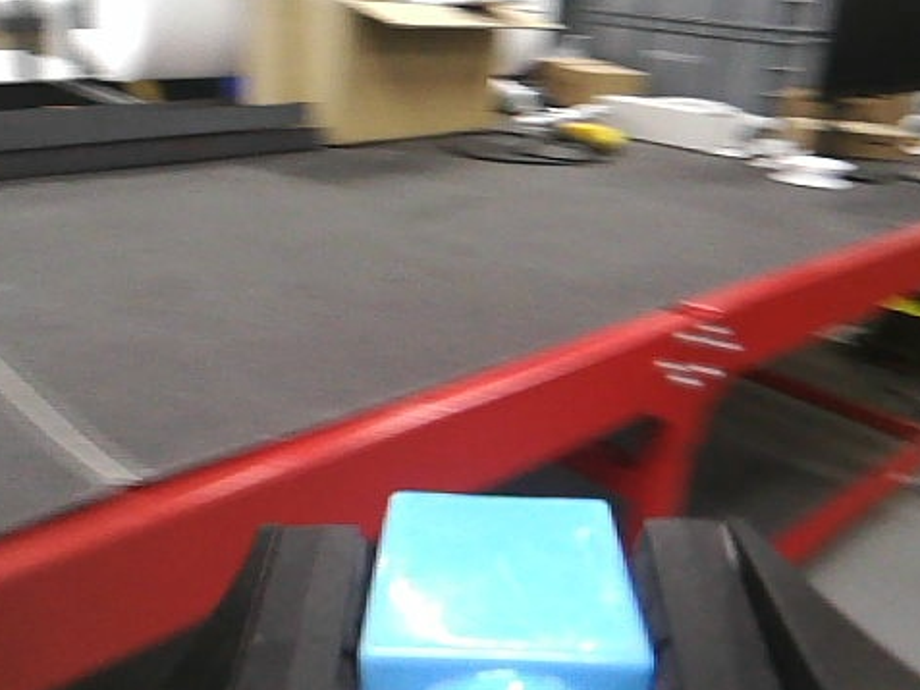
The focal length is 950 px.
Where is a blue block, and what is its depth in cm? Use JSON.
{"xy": [502, 606], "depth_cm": 10.2}
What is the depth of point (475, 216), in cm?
135.2
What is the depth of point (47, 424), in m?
0.729
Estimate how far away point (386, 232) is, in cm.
125.5
